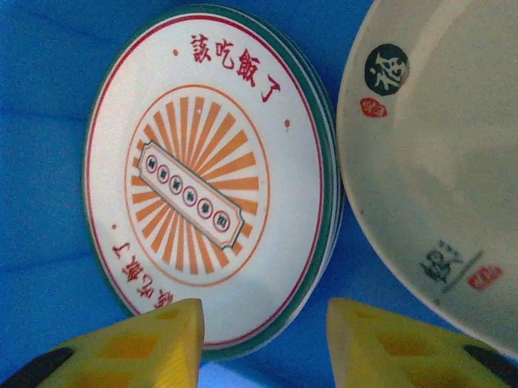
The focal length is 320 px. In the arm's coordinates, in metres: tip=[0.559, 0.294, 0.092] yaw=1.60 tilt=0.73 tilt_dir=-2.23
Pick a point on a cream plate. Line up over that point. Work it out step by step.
Cream plate: at (437, 162)
Spot straight below the gripper: (346, 268)
Offset right in the picture ~ 0.039 m
Offset up in the picture ~ 0.046 m
Picture right, in the arm's axes = (cos(yaw), sin(yaw)) = (cos(1.60), sin(1.60)) = (-0.029, 1.000)
Picture up, in the arm's axes = (-sin(yaw), cos(yaw)) = (-1.000, -0.029)
Move = offset right * picture right + offset up * picture up = 0.039 * (-0.029, 1.000) + 0.046 * (-1.000, -0.029) = (-0.047, 0.038) m
New position = tip + move = (0.559, 0.294) + (-0.047, 0.038) = (0.512, 0.332) m
Length of the move = sqrt((-0.047)**2 + 0.038**2) = 0.060 m
Lined up to begin with (within 0.02 m)? 0.060 >= 0.02, so no
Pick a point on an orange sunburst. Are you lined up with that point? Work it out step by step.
Orange sunburst: at (210, 178)
Spot straight below the gripper: (346, 268)
Offset right in the picture ~ -0.068 m
Offset up in the picture ~ 0.044 m
Picture right, in the arm's axes = (cos(yaw), sin(yaw)) = (cos(1.60), sin(1.60)) = (-0.029, 1.000)
Picture up, in the arm's axes = (-sin(yaw), cos(yaw)) = (-1.000, -0.029)
Move = offset right * picture right + offset up * picture up = -0.068 * (-0.029, 1.000) + 0.044 * (-1.000, -0.029) = (-0.042, -0.069) m
New position = tip + move = (0.559, 0.294) + (-0.042, -0.069) = (0.517, 0.225) m
Length of the move = sqrt((-0.042)**2 + (-0.069)**2) = 0.081 m
Lined up (within 0.02 m)? 0.081 >= 0.02, so no
